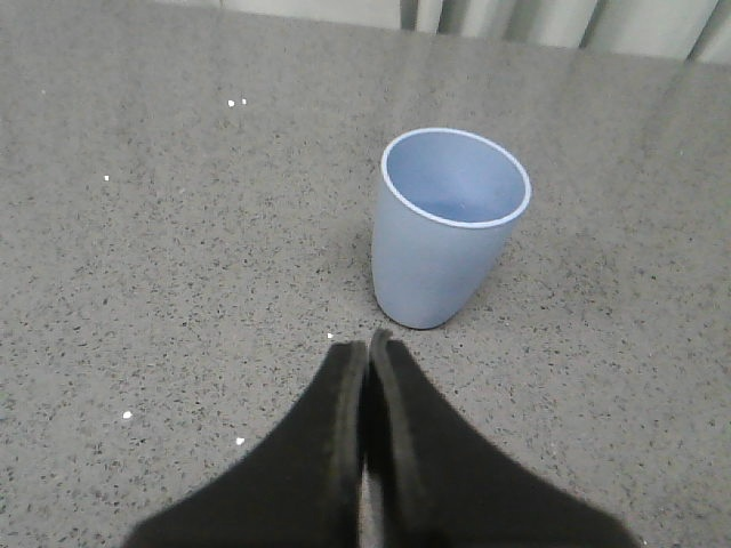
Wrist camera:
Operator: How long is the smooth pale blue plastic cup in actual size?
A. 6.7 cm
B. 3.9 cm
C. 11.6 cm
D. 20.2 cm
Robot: C
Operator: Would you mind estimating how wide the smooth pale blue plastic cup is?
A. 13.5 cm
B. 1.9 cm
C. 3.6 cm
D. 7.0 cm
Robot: D
